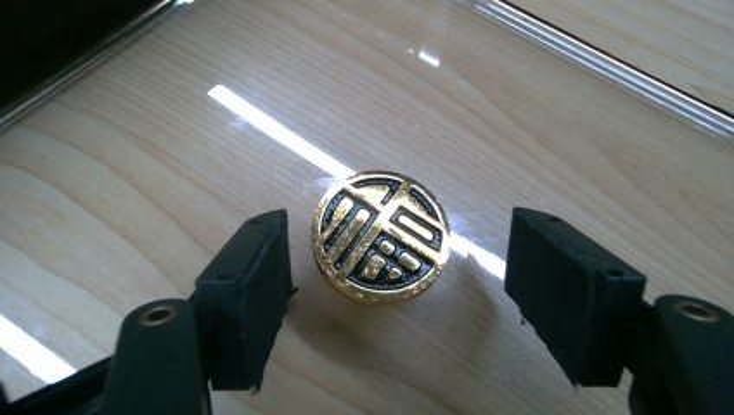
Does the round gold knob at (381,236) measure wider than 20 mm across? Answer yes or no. yes
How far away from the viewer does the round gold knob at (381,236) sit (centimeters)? 11.2
